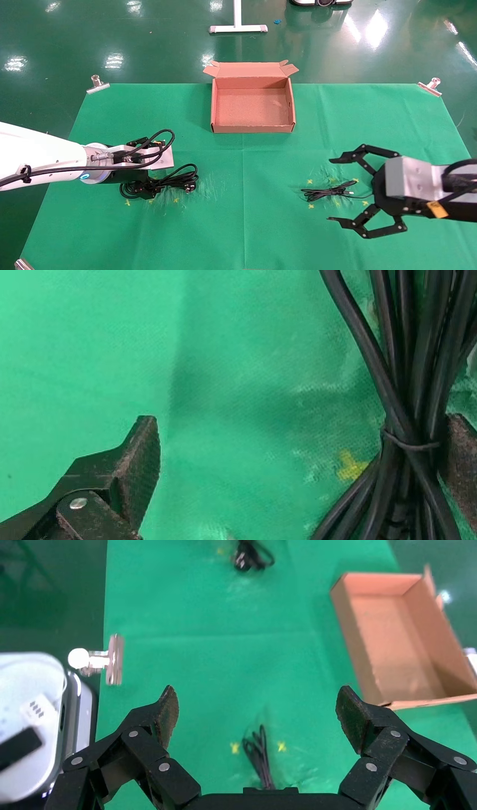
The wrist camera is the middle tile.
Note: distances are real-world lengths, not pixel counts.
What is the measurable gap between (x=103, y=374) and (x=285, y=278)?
99 mm

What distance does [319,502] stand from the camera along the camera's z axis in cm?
19.0

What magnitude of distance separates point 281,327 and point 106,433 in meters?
0.104

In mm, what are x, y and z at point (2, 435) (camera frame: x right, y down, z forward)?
(-129, 17, 247)

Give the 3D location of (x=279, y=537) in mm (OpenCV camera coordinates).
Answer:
(19, 62, 202)

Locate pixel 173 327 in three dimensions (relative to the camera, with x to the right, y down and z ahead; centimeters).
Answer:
(-2.7, -3.4, 19.1)

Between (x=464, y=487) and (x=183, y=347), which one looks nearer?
(x=464, y=487)

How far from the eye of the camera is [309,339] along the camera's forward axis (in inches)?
6.73

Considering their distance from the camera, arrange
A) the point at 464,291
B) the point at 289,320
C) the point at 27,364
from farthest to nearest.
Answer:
1. the point at 27,364
2. the point at 289,320
3. the point at 464,291

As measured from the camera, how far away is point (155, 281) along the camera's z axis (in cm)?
18.9

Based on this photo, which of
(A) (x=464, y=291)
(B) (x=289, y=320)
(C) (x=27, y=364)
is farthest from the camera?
(C) (x=27, y=364)

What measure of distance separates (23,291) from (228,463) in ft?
0.425

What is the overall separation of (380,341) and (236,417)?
7.1cm

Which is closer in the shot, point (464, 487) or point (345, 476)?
point (464, 487)

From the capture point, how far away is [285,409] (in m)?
0.182

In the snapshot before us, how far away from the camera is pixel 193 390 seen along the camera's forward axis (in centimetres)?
19.7

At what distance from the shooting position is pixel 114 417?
8.46 inches

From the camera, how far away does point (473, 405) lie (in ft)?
0.503

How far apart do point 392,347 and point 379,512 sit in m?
0.058

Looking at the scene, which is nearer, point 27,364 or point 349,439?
point 349,439

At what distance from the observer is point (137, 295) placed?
7.62 inches

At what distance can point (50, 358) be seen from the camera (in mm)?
220

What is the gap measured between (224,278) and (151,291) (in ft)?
0.113
